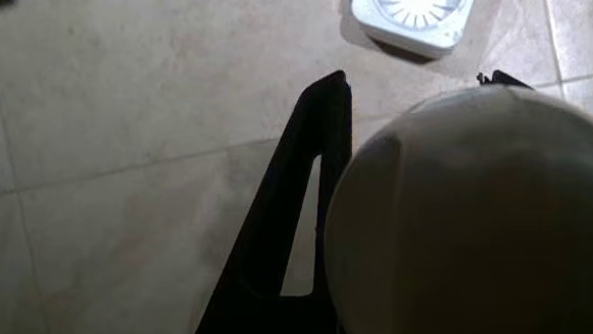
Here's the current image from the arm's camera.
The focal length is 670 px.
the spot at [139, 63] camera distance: 73.8 cm.
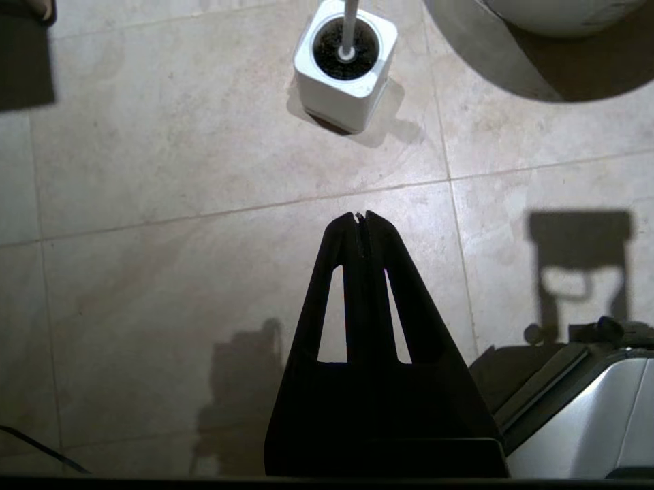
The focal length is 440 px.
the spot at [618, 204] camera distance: 62.8 cm.
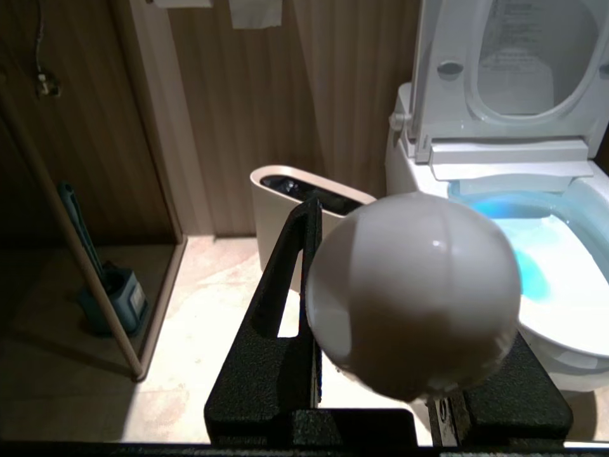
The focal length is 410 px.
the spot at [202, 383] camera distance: 90.8 cm.
